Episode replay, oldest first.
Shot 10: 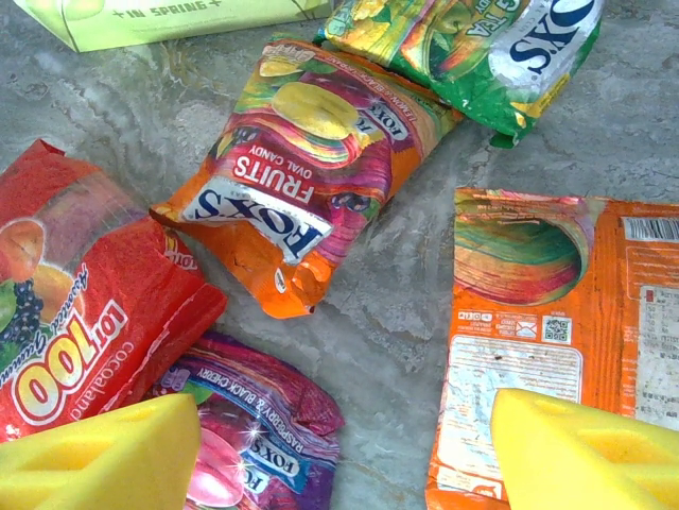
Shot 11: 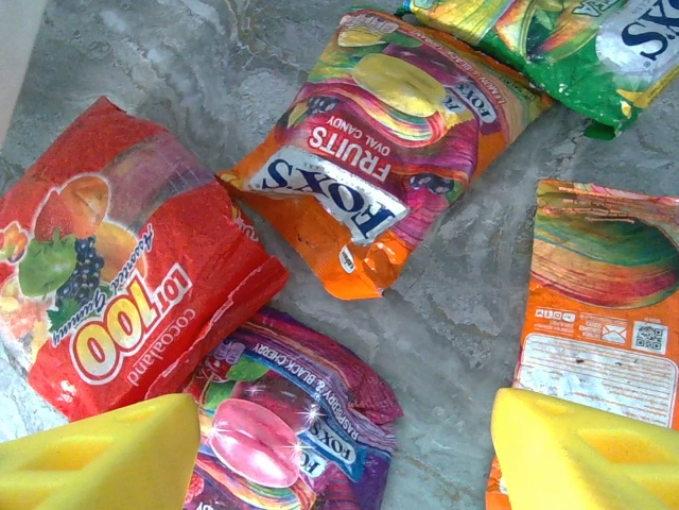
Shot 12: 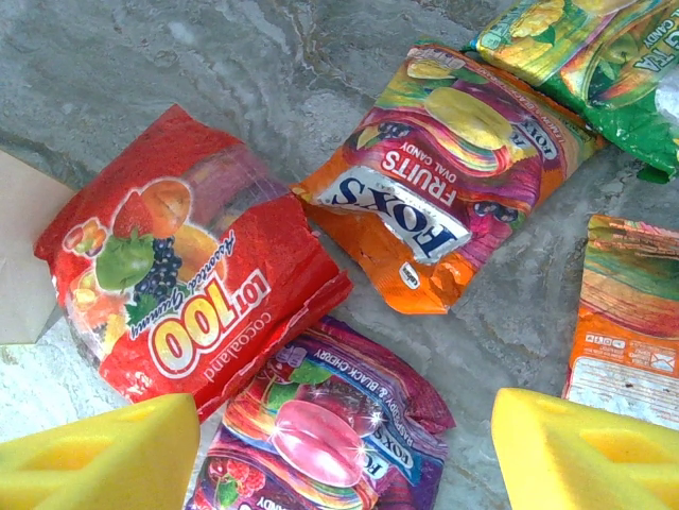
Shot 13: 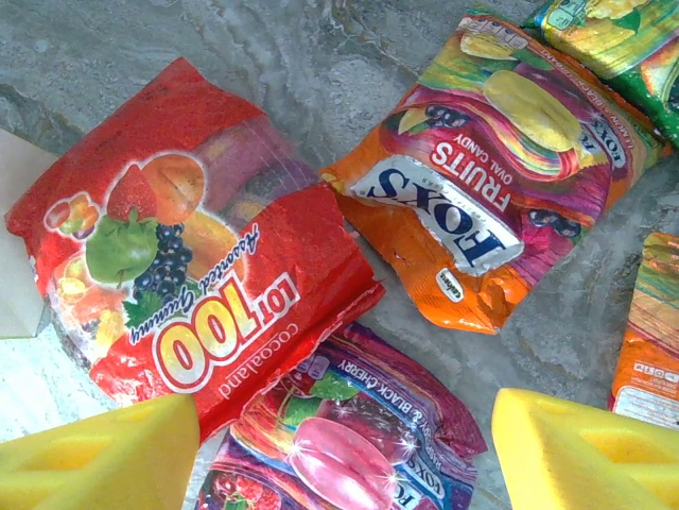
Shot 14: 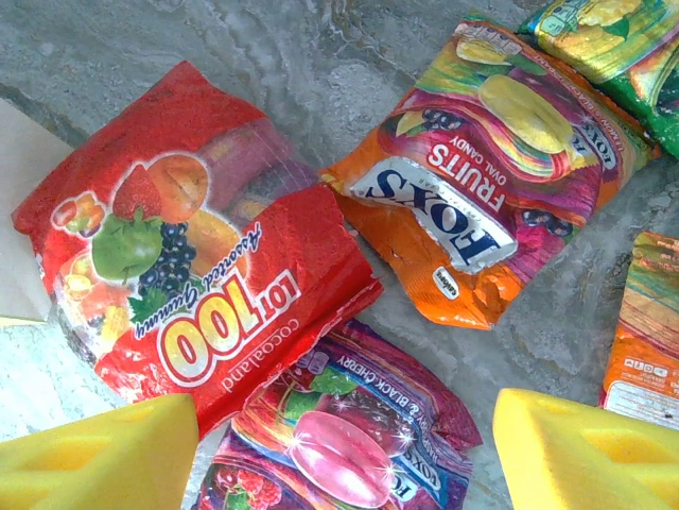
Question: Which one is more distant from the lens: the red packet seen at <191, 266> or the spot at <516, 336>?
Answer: The spot at <516, 336>

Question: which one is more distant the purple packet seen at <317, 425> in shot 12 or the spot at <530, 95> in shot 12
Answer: The spot at <530, 95> in shot 12

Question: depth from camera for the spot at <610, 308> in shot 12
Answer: About 20.7 cm

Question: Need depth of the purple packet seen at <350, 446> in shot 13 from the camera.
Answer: About 18.5 cm

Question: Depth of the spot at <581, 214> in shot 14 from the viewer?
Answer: About 19.4 cm

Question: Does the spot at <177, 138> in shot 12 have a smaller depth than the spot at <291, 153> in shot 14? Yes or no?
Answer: No

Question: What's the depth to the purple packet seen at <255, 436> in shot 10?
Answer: About 19.4 cm

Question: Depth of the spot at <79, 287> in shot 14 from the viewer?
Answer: About 19.7 cm

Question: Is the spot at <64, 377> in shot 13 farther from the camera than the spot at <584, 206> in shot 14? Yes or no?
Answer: Yes

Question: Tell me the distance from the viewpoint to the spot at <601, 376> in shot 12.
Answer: About 19.9 cm

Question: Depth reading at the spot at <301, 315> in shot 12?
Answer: About 20.3 cm

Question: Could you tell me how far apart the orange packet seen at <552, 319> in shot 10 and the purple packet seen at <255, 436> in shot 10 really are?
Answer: About 14.7 cm

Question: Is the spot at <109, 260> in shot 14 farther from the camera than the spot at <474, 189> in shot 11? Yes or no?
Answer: No

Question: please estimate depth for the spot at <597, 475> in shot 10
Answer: About 5.8 cm

